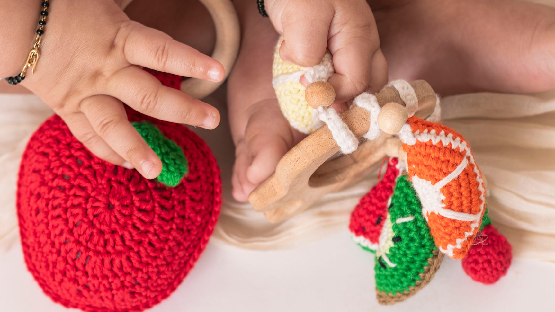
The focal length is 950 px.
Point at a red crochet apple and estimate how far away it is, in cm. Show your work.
Pixel: (115, 218)
Edges: (23, 247), (219, 184)
Apparent size = √((219 - 23)² + (247 - 184)²) = 206 px
Physical size ≈ 10.2 cm
Depth = focal length × physical size / apparent size = 950 × 10.2 / 206 = 47.0 cm
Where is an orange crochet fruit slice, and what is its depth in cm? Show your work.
Pixel: (444, 183)
Edges: (424, 120), (467, 253)
Apparent size = √((467 - 424)² + (253 - 120)²) = 140 px
Physical size ≈ 6.3 cm
Depth = focal length × physical size / apparent size = 950 × 6.3 / 140 = 42.8 cm
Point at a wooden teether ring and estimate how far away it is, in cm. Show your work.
Pixel: (317, 153)
Edges: (257, 210), (431, 86)
Apparent size = √((431 - 257)² + (210 - 86)²) = 214 px
Physical size ≈ 10.3 cm
Depth = focal length × physical size / apparent size = 950 × 10.3 / 214 = 45.7 cm
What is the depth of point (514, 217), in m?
0.51
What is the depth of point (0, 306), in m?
0.52
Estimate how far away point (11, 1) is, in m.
0.46
